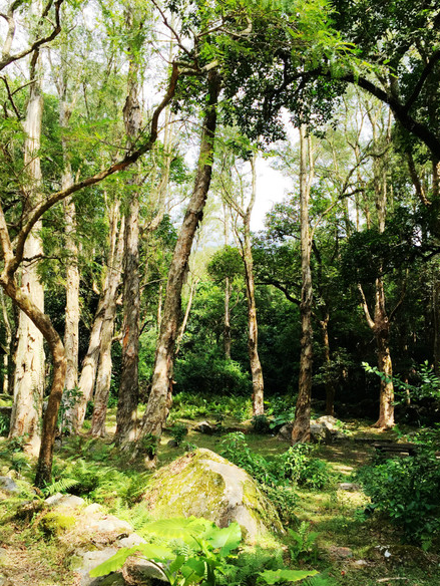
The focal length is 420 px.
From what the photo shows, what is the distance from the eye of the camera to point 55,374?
16.3 ft

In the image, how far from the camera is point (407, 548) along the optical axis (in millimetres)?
4376

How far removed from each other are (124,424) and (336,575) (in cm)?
678

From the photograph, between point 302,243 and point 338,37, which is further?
point 302,243

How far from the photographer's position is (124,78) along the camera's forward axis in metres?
13.4

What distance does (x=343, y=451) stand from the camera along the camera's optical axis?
11979mm

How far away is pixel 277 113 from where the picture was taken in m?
8.47

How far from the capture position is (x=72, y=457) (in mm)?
7406

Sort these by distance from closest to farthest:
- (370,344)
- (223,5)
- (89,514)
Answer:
(89,514), (223,5), (370,344)

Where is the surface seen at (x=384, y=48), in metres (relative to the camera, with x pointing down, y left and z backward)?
(-4.59, -3.09, -7.98)

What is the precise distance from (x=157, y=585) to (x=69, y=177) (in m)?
12.0

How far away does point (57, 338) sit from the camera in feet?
16.6

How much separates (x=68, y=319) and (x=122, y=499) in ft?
28.2

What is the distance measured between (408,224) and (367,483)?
24.7 feet

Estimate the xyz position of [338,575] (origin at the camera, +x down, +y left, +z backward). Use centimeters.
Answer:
(279, -117, -405)

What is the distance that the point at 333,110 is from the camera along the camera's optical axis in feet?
28.7

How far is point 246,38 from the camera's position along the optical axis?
5.91 meters

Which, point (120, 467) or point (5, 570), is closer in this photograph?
point (5, 570)

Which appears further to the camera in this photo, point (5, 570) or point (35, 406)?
point (35, 406)

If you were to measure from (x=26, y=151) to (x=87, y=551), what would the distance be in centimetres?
657

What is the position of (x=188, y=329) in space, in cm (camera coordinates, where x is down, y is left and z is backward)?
(234, 198, -2636)

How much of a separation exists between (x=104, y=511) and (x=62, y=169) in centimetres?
482

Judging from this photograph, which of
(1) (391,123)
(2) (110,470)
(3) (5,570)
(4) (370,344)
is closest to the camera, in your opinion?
(3) (5,570)
